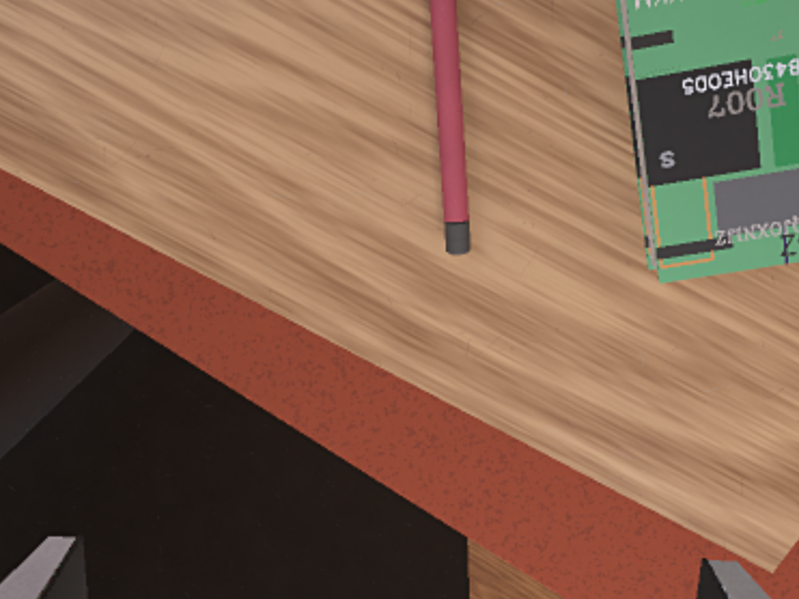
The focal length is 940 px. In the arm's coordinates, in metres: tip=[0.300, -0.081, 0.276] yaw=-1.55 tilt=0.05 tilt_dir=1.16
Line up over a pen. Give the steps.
Pen: pixel (449, 85)
Where the gripper would land: (424, 254)
Error right in the picture ≈ 0.006 m
Error up in the picture ≈ 0.067 m
Picture right, in the arm's axes = (cos(yaw), sin(yaw)) = (cos(-1.55), sin(-1.55)) = (0.021, -1.000)
Picture up, in the arm's axes = (-sin(yaw), cos(yaw)) = (1.000, 0.021)
Move = error right × picture right + error up × picture up = 0.006 × (0.021, -1.000) + 0.067 × (1.000, 0.021) = (0.067, -0.005) m
New position = tip + move = (0.300, -0.081) + (0.067, -0.005) = (0.367, -0.086) m
Length of the move = √(0.067² + (-0.005)²) = 0.067 m
Lined up already (within 0.02 m)? 0.067 ≥ 0.02, so no
